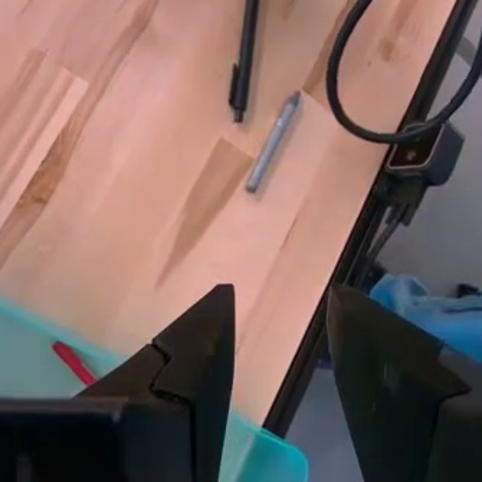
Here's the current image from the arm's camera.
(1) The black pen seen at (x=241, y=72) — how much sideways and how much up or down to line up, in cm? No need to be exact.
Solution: 2 cm left and 5 cm up
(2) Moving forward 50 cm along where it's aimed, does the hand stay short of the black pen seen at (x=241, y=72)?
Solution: No
